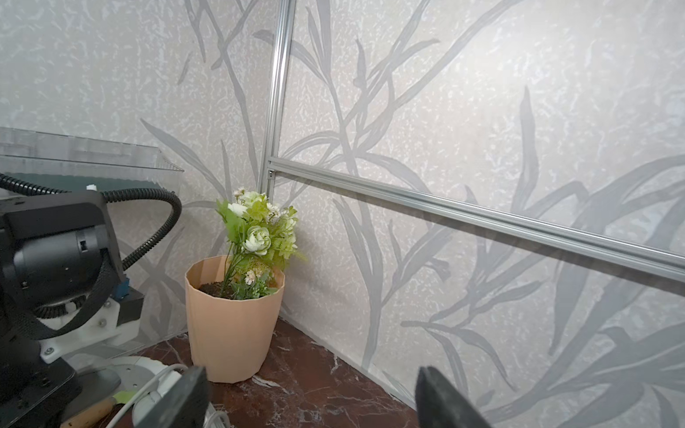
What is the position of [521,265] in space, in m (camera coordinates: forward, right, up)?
(0.548, 0.298, -0.081)

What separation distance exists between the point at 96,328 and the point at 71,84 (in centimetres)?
43.9

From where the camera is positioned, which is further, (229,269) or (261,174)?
(261,174)

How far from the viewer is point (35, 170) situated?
42.9 cm

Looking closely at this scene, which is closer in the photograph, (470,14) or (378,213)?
(470,14)

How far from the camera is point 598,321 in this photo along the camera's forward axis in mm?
501

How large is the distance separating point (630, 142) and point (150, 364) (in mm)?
657

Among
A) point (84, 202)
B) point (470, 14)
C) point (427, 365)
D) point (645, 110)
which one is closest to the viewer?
point (84, 202)

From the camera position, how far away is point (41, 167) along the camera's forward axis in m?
0.435

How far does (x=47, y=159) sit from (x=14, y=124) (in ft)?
0.217

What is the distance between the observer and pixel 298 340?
2.424 feet

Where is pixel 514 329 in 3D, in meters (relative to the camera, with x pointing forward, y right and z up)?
(0.560, 0.293, -0.188)

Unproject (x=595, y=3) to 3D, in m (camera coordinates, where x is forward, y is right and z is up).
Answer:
(0.473, 0.359, 0.284)

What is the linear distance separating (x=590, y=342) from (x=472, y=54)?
47.8cm

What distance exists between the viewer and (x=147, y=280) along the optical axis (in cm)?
64.3

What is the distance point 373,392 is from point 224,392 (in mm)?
300

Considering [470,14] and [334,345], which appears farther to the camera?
[334,345]

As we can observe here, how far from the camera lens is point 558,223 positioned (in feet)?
1.695

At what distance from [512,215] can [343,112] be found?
1.333 ft

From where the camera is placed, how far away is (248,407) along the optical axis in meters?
0.527

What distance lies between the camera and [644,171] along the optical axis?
46.3cm

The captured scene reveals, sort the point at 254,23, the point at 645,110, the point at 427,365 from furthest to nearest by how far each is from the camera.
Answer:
the point at 254,23 > the point at 427,365 > the point at 645,110

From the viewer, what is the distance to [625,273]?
1.579ft
